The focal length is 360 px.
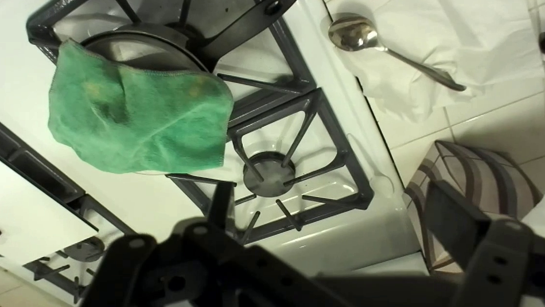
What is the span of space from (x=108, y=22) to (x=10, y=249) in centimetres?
45.3

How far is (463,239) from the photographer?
13.2 cm

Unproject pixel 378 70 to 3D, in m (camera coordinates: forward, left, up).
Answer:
(0.427, -0.126, 0.099)

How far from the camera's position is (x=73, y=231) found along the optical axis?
1.896ft

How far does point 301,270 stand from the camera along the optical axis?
0.666 metres

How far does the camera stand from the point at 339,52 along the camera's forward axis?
16.20 inches

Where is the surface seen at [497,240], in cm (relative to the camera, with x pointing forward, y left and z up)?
(10.6, -6.6, -2.5)

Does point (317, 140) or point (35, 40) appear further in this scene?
point (317, 140)

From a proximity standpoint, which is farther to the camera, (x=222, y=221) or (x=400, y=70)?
(x=400, y=70)

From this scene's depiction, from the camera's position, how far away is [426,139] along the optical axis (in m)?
0.498

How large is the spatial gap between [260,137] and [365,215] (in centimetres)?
22.7

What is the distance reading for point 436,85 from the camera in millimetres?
435

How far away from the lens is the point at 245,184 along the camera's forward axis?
0.560 metres

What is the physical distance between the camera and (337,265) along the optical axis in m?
0.655

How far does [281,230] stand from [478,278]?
1.798 ft

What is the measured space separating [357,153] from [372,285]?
443mm

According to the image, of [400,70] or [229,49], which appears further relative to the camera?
[400,70]
